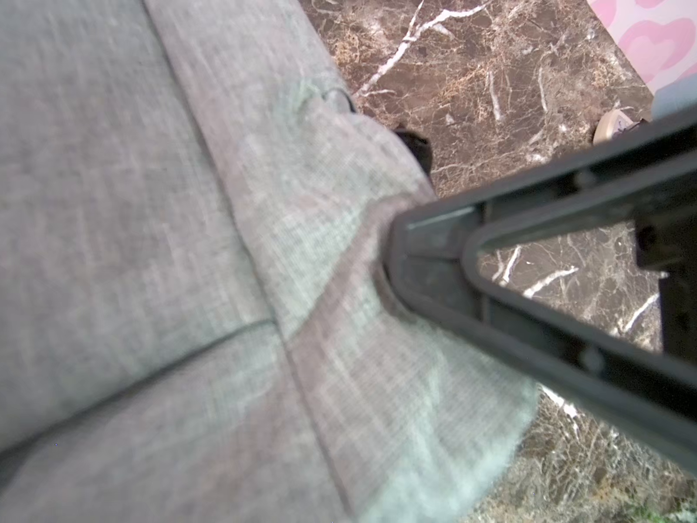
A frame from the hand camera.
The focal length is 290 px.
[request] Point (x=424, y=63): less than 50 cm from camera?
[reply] Yes.
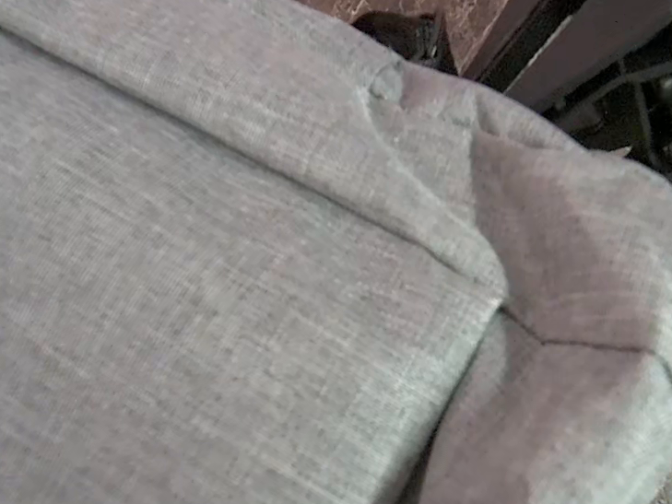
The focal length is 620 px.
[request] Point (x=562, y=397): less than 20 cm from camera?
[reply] Yes.
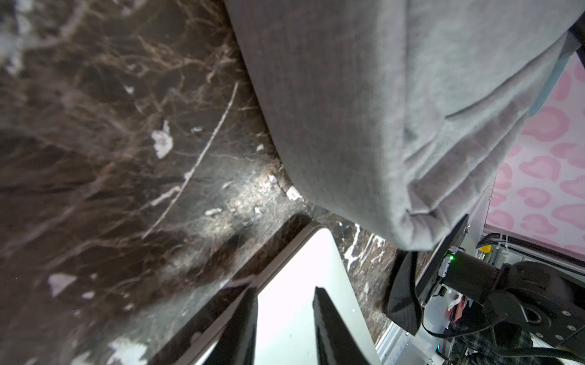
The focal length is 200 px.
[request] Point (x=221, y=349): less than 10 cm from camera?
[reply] Yes.
